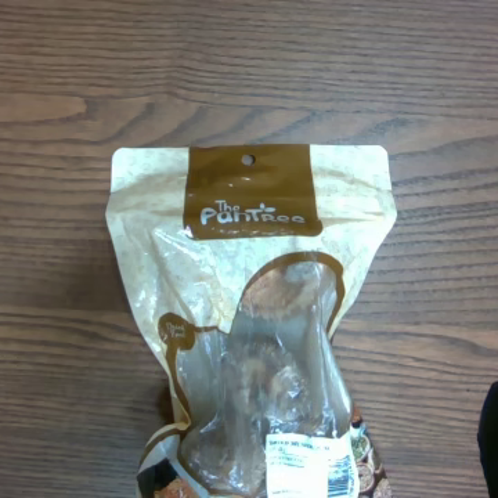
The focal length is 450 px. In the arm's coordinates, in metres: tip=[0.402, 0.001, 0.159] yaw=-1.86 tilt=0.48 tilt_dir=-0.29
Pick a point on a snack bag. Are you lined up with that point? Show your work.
Snack bag: pixel (251, 226)
Going straight down, the gripper lands at: (220, 321)
Error right in the picture ~ 0.015 m
Error up in the picture ~ 0.048 m
Picture right, in the arm's axes = (cos(yaw), sin(yaw)) = (cos(-1.86), sin(-1.86)) = (-0.285, -0.958)
Picture up, in the arm's axes = (-sin(yaw), cos(yaw)) = (0.958, -0.285)
Move = error right * picture right + error up * picture up = 0.015 * (-0.285, -0.958) + 0.048 * (0.958, -0.285) = (0.042, -0.028) m
Target = tip + move = (0.402, 0.001) + (0.042, -0.028) = (0.444, -0.027) m
Distance to move = sqrt(0.042**2 + (-0.028)**2) = 0.050 m
Lined up (within 0.02 m)? 0.050 >= 0.02, so no
